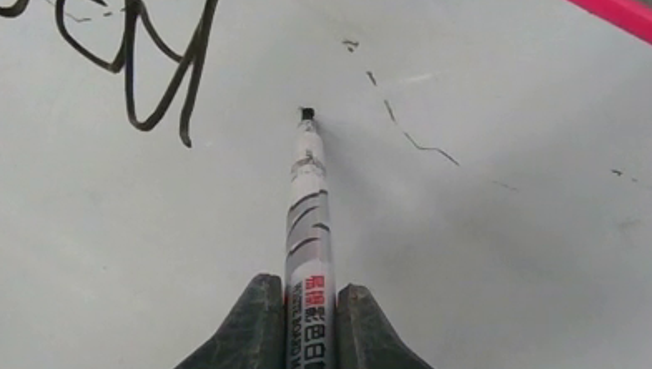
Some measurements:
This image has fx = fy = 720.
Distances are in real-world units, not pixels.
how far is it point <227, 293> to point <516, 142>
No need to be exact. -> ~4 inches
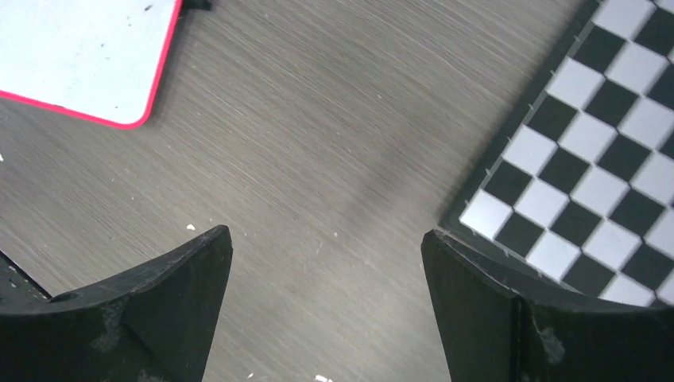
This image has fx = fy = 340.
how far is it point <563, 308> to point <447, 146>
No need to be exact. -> ~12 inches
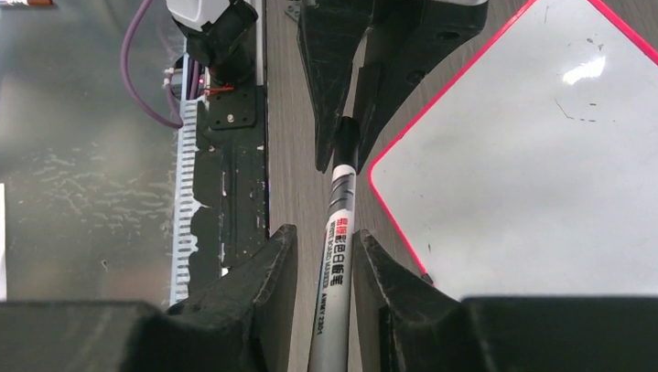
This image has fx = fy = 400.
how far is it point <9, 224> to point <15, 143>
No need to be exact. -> ~5 inches
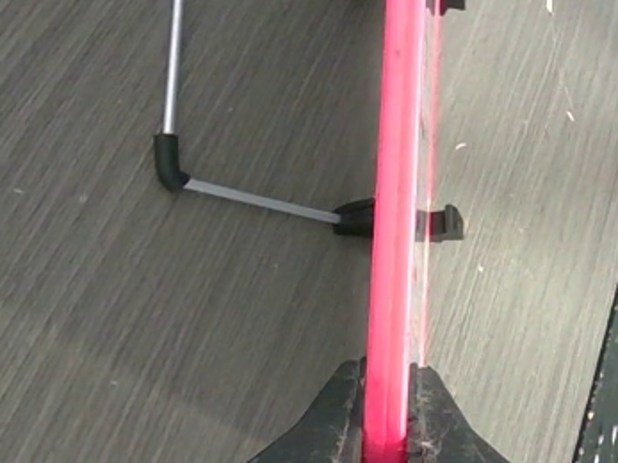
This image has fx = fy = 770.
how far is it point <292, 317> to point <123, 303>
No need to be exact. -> ~3 inches
